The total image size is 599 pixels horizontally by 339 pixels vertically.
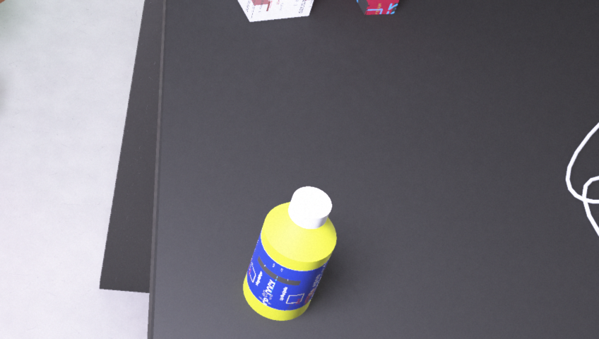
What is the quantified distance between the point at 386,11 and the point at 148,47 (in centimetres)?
37.7

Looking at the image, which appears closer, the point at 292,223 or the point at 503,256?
the point at 292,223

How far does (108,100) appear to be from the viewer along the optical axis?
80.59 inches

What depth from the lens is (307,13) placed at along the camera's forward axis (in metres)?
1.061

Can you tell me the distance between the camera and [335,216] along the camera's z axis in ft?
2.902

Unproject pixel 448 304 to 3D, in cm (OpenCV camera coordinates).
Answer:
(12.9, 11.6, 84.9)

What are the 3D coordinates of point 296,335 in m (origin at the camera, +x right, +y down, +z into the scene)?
(-0.003, 0.134, 0.790)

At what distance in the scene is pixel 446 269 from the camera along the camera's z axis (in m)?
0.875

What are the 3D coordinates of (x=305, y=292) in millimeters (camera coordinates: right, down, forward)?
(5, 97, 773)

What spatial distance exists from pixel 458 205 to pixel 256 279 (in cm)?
24.6

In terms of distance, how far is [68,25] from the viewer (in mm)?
2167

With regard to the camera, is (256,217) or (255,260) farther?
(256,217)

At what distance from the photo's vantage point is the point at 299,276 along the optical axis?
75.1 cm

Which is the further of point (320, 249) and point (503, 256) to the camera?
point (503, 256)

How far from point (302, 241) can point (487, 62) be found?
1.458ft

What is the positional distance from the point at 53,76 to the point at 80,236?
1.379 feet

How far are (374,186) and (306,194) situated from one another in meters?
0.199

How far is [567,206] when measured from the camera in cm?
96.6

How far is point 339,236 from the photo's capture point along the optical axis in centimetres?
87.0

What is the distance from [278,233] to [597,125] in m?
0.472

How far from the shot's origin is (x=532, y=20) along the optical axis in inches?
45.73
